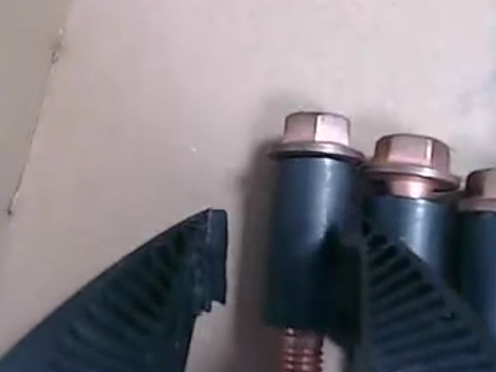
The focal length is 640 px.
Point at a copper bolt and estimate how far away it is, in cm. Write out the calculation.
Position in the image: (411, 163)
Edge pixels: (368, 166), (449, 166)
Size in pixels = 449 − 368 = 81 px
True size ≈ 1.7 cm
Depth = focal length × true size ÷ size in pixels = 640 × 1.7 ÷ 81 = 13.4 cm
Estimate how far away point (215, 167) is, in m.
0.154
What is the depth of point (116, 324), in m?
0.097
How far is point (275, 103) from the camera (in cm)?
15.6
